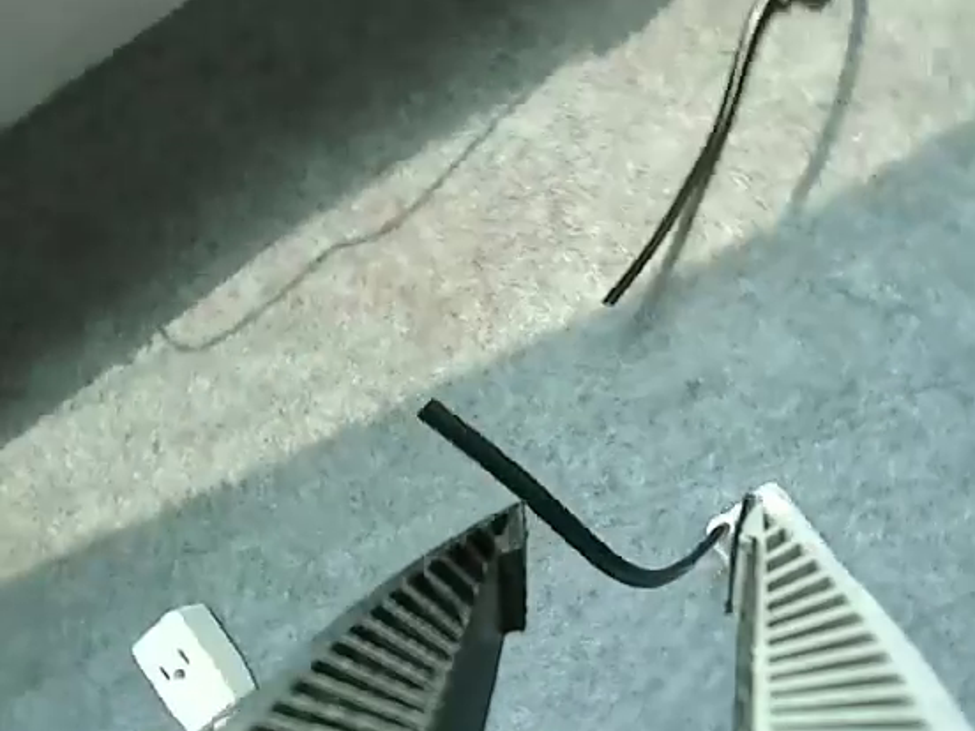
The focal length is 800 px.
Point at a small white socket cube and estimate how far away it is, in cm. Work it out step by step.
Pixel: (191, 666)
Edges: (156, 691), (228, 639)
Size in the image = √((228 - 156)² + (691 - 639)²) = 89 px
Actual size ≈ 3.8 cm
Depth = focal length · actual size / size in the image = 800 · 3.8 / 89 = 34.2 cm
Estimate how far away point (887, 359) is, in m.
0.281
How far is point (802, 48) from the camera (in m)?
0.291
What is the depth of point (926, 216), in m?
0.279
